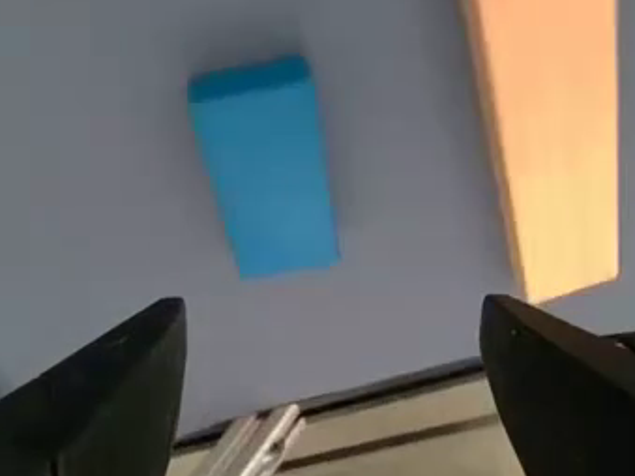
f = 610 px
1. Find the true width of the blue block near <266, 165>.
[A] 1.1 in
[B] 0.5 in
[A] 1.1 in
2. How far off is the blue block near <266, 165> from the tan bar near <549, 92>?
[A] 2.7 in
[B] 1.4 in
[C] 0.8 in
[A] 2.7 in
